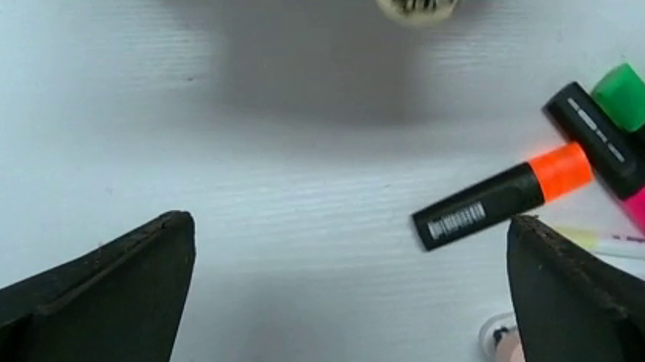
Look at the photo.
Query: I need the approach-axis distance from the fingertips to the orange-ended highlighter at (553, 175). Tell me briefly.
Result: Around 5.1 inches to go.
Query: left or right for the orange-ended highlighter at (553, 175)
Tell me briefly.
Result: Right for the orange-ended highlighter at (553, 175).
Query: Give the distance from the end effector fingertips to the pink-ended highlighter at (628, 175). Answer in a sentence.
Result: It's 10.0 inches.
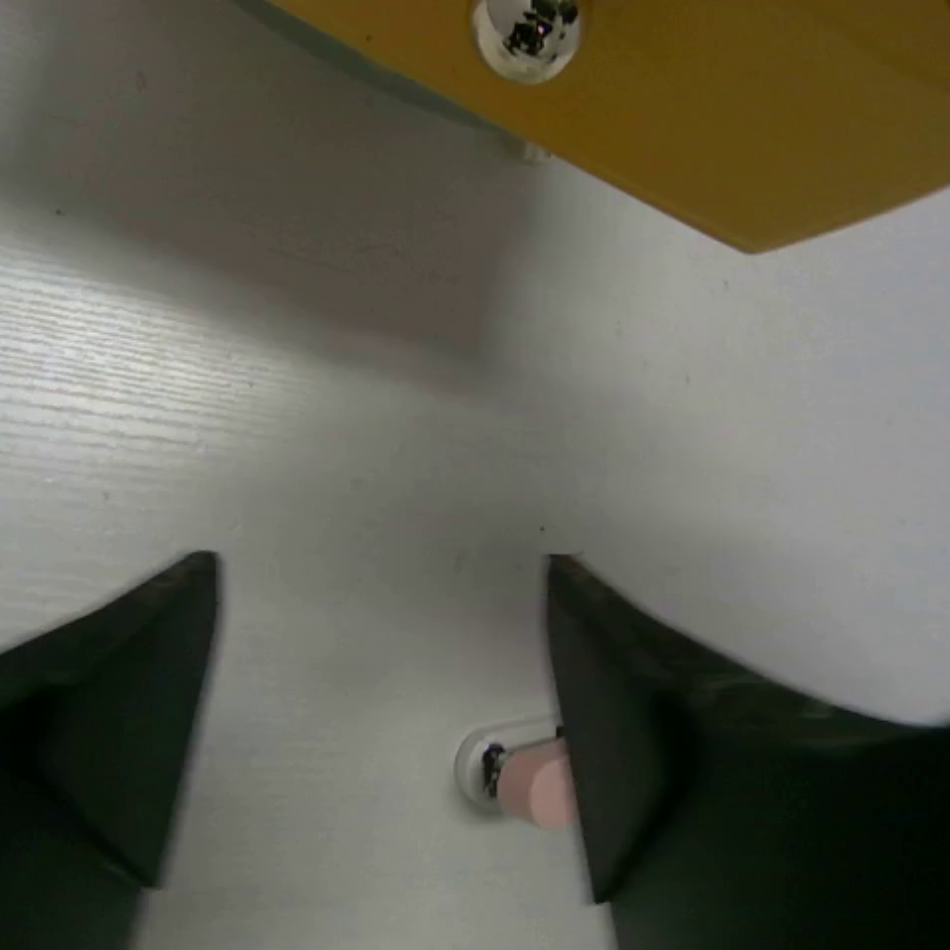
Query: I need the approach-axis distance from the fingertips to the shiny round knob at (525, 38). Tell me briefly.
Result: Around 2.6 inches to go.
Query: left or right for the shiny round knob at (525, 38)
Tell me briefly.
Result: Right for the shiny round knob at (525, 38).
